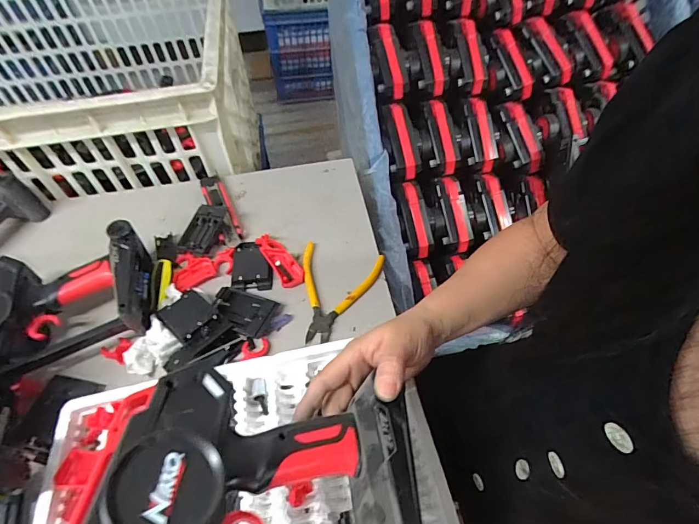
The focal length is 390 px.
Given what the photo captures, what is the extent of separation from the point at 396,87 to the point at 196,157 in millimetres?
380

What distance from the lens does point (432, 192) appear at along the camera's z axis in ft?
2.410

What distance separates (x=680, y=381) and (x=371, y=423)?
0.179 metres

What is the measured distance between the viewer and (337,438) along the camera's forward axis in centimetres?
27.4

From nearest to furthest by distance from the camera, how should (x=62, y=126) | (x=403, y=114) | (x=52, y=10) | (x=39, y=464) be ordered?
(x=39, y=464) < (x=62, y=126) < (x=403, y=114) < (x=52, y=10)

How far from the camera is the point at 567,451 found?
1.133 ft

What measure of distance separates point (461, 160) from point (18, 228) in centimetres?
74.3

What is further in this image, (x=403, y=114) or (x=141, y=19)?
(x=141, y=19)

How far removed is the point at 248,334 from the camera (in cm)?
46.3

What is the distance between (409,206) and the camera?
723 millimetres

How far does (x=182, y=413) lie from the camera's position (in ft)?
0.792

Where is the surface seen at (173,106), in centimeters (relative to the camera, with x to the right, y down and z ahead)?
(-24.7, -21.9, 55.3)

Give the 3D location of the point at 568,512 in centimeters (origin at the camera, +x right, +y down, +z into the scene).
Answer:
(18.5, 21.2, 33.2)

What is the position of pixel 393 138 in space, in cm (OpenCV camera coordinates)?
(8.1, -22.3, 71.4)

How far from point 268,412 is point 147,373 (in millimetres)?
158

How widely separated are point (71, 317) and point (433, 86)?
0.701 meters

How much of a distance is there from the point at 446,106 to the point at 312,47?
4.441ft

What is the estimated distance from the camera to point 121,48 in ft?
3.408

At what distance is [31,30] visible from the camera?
37.91 inches

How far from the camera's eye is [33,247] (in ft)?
1.904

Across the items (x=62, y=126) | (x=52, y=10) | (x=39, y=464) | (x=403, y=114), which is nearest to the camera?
(x=39, y=464)

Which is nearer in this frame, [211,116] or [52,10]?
[211,116]
